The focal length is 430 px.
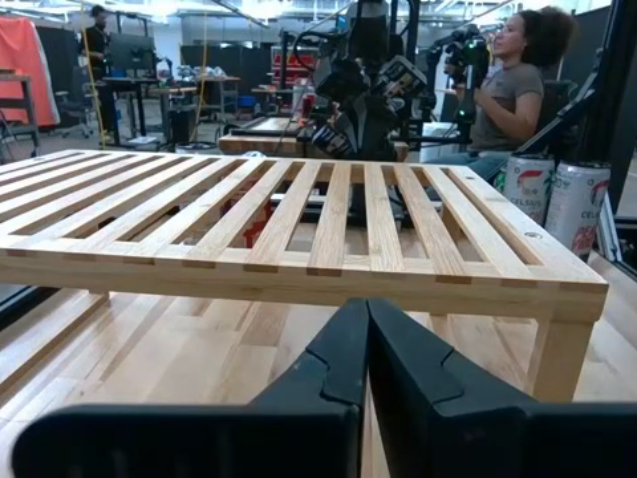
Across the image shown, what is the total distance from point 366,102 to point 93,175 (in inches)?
14.15

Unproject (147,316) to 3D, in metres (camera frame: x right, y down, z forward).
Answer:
(-0.183, 0.083, 0.464)

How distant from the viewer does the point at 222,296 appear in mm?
190

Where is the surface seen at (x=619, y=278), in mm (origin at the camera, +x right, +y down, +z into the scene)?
(412, 54, 574)

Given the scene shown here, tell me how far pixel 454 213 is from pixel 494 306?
0.10 meters

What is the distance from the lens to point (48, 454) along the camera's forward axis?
1.42 inches

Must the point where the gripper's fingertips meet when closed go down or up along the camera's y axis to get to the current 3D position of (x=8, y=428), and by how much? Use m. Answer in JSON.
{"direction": "down", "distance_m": 0.119}

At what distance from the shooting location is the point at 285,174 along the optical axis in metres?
0.36

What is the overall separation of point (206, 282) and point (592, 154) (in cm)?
72.1

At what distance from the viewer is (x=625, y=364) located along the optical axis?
40.3cm

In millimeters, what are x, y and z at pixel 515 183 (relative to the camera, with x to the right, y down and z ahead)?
(257, -72, 553)

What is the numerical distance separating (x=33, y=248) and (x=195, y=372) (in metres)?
0.22

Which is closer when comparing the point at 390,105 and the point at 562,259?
the point at 562,259

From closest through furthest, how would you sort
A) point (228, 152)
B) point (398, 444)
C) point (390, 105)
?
point (398, 444) < point (390, 105) < point (228, 152)

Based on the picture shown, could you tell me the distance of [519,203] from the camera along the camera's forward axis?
1.825 ft

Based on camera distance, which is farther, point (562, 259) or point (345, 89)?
point (345, 89)

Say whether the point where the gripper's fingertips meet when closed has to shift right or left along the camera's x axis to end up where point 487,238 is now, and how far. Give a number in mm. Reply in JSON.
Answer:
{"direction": "right", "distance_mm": 76}

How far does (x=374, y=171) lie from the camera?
37.4 cm

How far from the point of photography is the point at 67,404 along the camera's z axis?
0.34m

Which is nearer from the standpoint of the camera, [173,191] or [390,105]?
[173,191]

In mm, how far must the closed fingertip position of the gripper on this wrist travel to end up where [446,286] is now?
82

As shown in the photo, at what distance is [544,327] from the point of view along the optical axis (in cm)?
18.7

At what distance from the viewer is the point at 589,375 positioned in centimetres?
38.9

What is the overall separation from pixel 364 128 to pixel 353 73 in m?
0.07

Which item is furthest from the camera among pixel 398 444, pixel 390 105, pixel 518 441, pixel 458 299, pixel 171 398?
pixel 390 105

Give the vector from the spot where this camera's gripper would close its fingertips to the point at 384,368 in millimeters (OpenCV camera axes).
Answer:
(0, 5, -26)

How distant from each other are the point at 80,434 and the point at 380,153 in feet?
1.92
